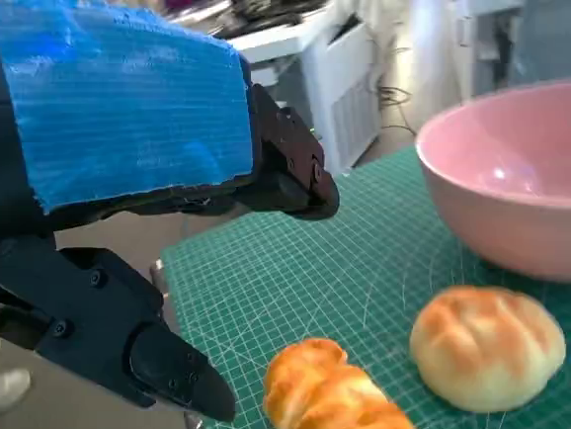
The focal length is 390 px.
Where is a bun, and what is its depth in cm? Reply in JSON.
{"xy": [487, 346], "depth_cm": 20.7}
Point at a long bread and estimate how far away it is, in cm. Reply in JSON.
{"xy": [350, 414], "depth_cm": 18.8}
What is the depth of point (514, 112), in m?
0.336
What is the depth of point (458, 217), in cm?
26.5
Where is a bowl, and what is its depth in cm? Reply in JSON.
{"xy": [507, 182], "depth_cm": 34.5}
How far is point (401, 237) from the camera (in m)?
0.368
